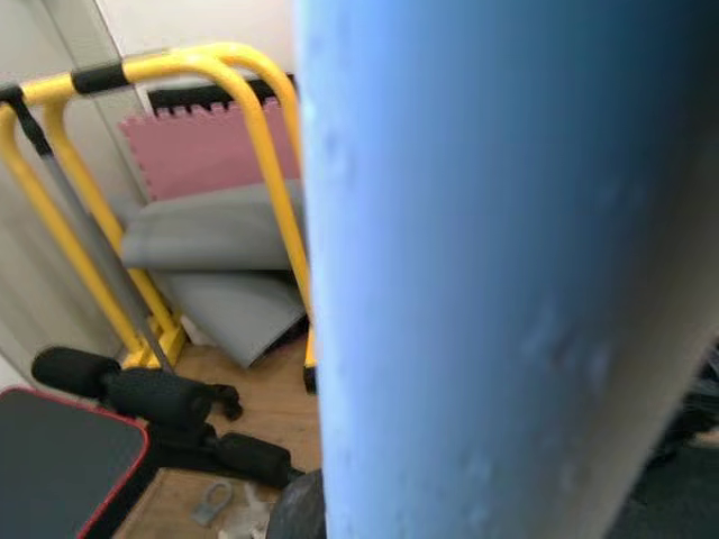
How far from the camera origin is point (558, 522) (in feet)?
0.208

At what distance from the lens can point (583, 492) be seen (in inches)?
2.48

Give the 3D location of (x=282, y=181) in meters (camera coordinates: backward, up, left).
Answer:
(-0.897, 0.162, 0.152)

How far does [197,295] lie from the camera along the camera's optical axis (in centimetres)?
103.8

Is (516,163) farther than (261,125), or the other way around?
(261,125)

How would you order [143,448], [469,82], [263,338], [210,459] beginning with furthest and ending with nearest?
[263,338]
[210,459]
[143,448]
[469,82]

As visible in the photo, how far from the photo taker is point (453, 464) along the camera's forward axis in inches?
2.37

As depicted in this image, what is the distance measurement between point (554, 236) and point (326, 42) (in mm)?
30

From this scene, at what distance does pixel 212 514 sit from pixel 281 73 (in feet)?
2.644

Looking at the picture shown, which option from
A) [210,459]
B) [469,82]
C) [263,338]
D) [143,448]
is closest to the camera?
[469,82]

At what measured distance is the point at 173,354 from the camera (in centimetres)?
115.7

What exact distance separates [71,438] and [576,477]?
0.551 metres

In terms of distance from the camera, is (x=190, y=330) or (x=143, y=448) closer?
(x=143, y=448)

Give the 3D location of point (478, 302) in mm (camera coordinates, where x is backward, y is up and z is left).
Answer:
(-50, -4, -13)

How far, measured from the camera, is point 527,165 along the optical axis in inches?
1.76

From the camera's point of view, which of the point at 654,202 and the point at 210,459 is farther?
the point at 210,459

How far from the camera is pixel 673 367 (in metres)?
0.060

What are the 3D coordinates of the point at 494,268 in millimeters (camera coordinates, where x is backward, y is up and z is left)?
(-48, -1, -14)

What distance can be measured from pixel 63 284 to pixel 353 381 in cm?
122.6

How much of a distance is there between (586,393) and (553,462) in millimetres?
11

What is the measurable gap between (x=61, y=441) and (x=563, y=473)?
55.6 centimetres

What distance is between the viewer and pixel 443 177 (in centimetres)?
4.6

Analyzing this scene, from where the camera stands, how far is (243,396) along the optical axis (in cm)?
103.1
